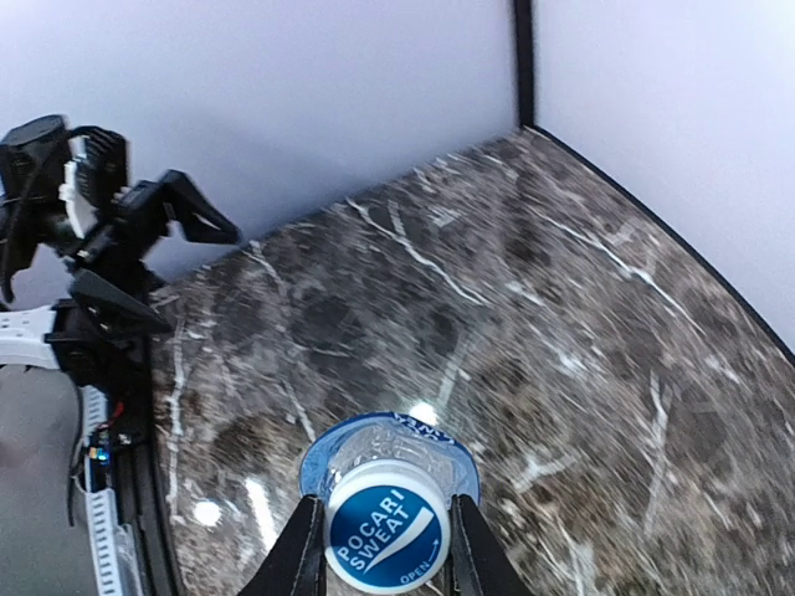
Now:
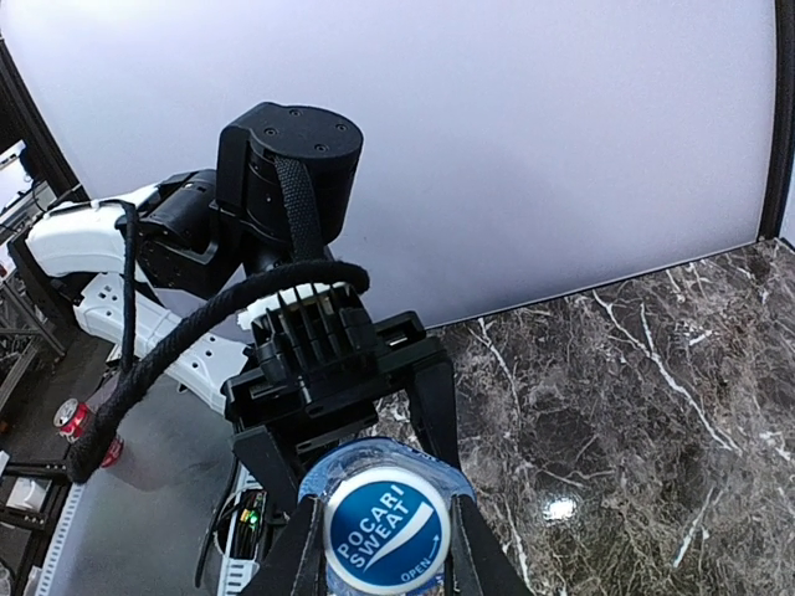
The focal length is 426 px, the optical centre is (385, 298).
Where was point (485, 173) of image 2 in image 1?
[233, 116]
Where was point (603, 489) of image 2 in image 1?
[364, 354]
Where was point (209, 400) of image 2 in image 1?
[37, 350]
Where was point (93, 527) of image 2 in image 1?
out of view
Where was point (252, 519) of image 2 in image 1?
[101, 456]
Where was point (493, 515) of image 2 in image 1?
[278, 394]
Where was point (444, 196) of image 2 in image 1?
[202, 143]
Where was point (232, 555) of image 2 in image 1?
[92, 490]
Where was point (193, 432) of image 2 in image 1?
[42, 401]
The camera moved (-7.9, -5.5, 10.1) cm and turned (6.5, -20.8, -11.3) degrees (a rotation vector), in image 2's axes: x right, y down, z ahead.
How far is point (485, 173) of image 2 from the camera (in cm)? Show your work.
Match in image 1: (233, 116)
Lens distortion: too large to triangulate
Depth ~ 48.3 cm
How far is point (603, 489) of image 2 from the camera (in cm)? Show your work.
Match in image 1: (364, 354)
Lens distortion: too large to triangulate
Depth ~ 33.5 cm
